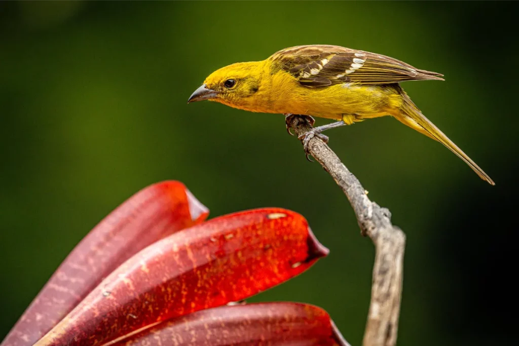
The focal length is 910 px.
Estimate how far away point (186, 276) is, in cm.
31.3
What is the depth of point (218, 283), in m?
0.315
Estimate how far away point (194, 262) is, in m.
0.315
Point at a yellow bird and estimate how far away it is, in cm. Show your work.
Pixel: (327, 90)
Edges: (207, 78), (493, 181)
Size in pixels = √((493 - 207)² + (181 - 78)²) = 304 px
Actual size ≈ 16.7 cm
Depth = focal length · actual size / size in pixels = 910 · 16.7 / 304 = 50.0 cm
